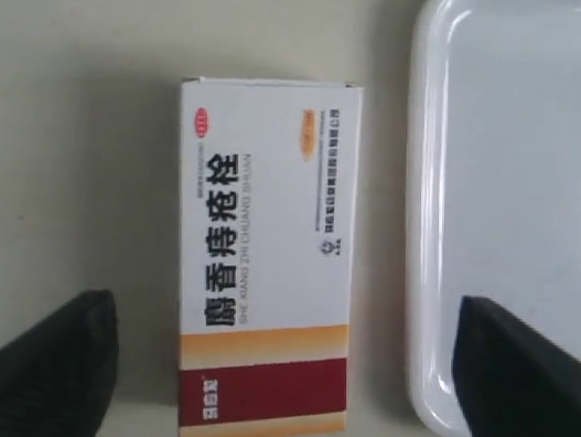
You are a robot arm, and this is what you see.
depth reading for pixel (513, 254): 236 millimetres
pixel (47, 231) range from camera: 193 millimetres
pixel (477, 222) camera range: 229 millimetres
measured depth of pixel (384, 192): 218 millimetres
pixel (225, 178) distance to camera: 172 millimetres
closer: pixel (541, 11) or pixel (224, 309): Pixel (224, 309)
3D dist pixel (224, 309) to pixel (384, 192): 81 millimetres
